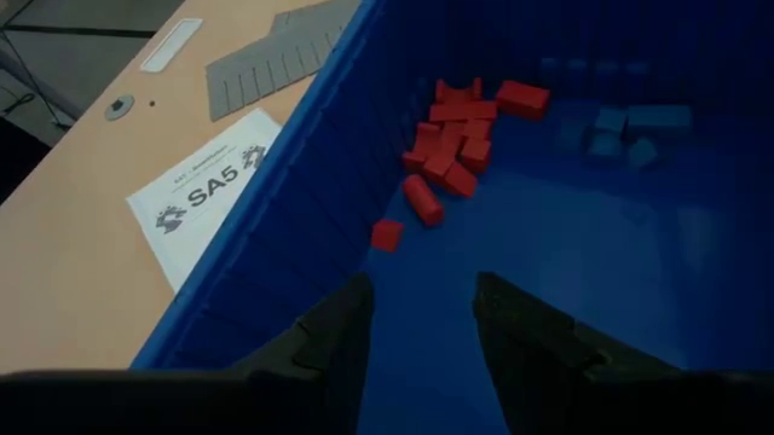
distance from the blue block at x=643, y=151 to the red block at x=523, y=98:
15.2 cm
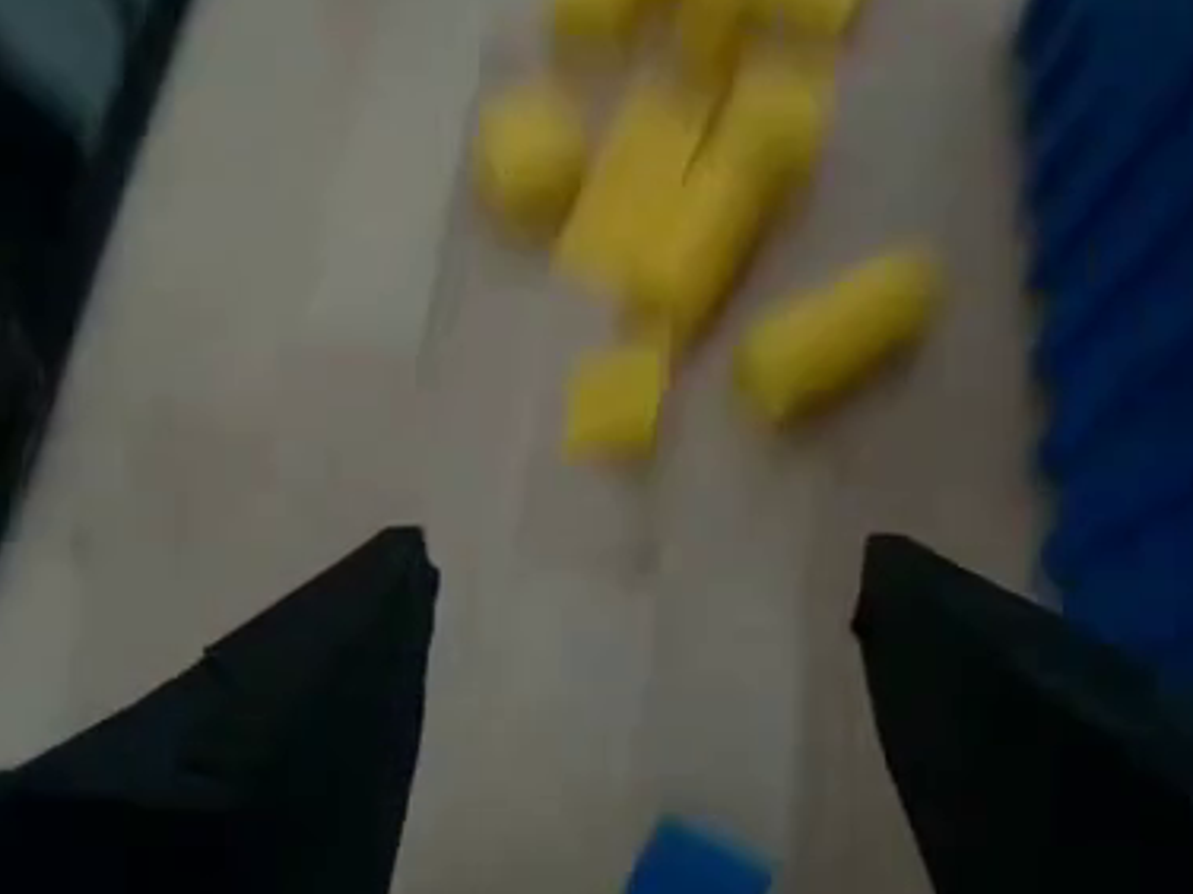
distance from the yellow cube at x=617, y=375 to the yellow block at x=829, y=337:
6.5 cm
